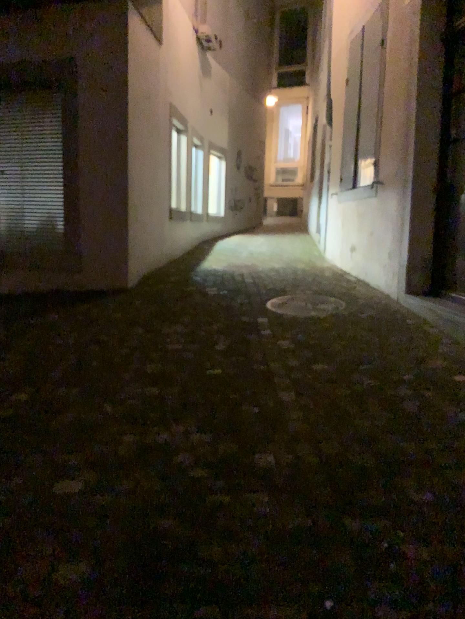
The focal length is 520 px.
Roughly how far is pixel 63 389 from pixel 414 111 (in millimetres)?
3603

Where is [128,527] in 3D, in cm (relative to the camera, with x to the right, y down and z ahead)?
(-34, 75, 173)

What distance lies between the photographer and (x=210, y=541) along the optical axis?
1668 mm

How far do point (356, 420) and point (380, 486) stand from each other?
530mm

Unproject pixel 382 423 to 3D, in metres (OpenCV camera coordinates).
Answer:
(0.71, 0.57, 2.44)

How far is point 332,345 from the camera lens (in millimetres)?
3506

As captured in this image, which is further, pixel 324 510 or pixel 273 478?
pixel 273 478

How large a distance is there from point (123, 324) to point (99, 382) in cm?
115

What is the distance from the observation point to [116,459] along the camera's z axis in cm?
213

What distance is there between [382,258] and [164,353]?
2.56m

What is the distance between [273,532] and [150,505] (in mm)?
448

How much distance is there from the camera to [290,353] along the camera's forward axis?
3381mm

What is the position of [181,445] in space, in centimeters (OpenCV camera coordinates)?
(-22, 62, 226)

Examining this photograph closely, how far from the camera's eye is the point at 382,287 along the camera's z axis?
196 inches

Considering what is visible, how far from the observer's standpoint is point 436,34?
4.20 m

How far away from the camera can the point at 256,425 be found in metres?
2.44

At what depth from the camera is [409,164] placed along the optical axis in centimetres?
448

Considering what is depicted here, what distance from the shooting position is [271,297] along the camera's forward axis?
4.82 meters

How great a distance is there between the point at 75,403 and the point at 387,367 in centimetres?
180
